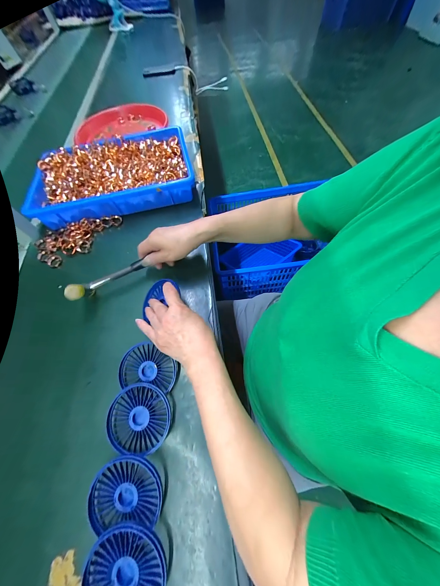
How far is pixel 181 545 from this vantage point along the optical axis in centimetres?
22.3

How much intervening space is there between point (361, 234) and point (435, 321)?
10.7cm

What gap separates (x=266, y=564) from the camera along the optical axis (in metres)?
0.16

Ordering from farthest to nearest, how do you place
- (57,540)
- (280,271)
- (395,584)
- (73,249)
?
(280,271) > (73,249) > (57,540) > (395,584)

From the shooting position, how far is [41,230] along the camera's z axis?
460mm

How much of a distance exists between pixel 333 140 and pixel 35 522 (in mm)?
2568

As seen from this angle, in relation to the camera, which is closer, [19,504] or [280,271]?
[19,504]

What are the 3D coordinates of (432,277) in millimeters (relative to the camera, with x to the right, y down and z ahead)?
(156, -12, 141)

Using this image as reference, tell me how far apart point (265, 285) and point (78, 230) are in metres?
0.72

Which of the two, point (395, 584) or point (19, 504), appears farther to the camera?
point (19, 504)

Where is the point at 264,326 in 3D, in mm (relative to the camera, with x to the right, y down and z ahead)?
(78, 58, 332)

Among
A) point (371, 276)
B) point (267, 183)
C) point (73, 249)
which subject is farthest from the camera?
point (267, 183)

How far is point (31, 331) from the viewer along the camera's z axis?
33.9 cm

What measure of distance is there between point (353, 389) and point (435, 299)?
3.67 inches

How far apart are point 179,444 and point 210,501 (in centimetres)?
7.1

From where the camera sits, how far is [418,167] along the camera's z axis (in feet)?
0.55

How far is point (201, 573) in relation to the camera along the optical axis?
0.21 meters

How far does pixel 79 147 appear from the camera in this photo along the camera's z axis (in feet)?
1.54

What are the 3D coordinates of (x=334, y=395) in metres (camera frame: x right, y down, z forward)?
(0.109, 0.098, 0.182)

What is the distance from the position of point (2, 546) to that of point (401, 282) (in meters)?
0.52

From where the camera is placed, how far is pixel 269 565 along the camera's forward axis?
16.0 cm

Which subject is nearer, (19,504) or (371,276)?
(371,276)

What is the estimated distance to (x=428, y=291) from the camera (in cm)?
14.0
